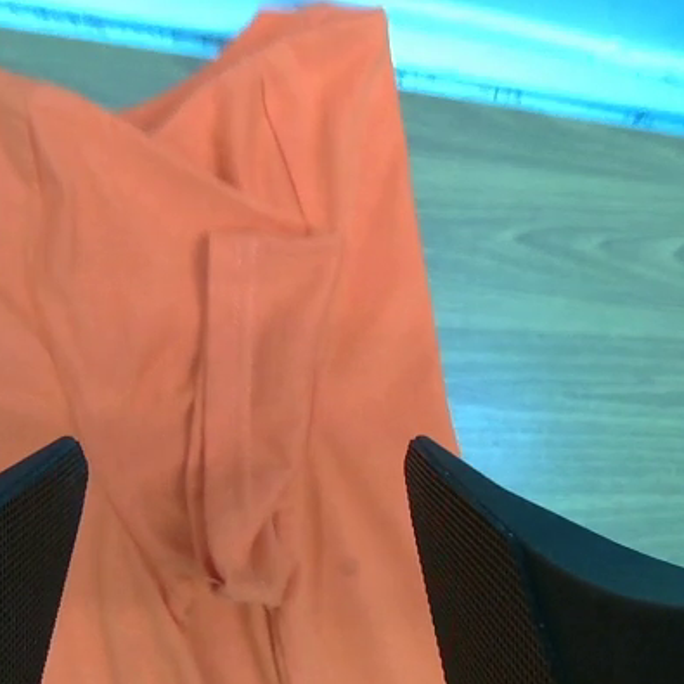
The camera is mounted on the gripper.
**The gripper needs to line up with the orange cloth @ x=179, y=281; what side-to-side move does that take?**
That's 3.2 cm left.

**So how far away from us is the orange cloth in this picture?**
28.7 cm, roughly.

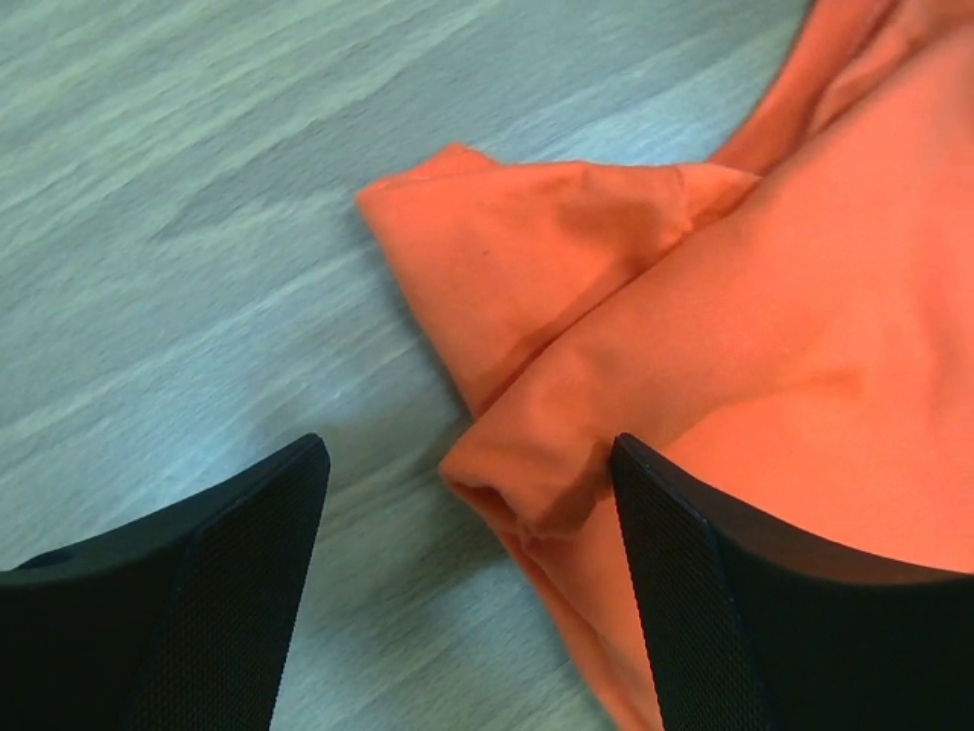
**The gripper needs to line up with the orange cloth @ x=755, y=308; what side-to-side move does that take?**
That's 7.3 cm right.

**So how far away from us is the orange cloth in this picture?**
15.1 cm, roughly.

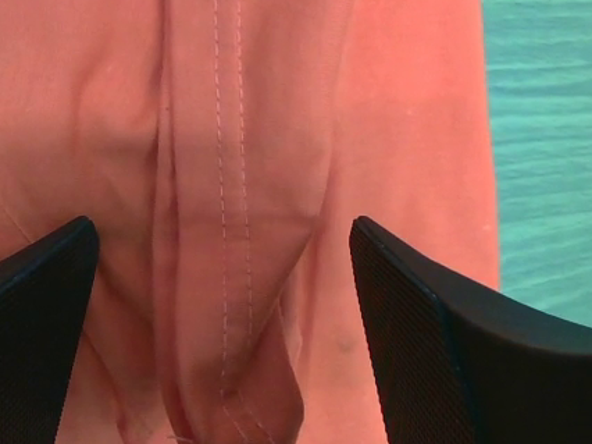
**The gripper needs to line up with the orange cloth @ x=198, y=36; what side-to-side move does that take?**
That's 0.6 cm left.

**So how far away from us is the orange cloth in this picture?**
14.3 cm, roughly.

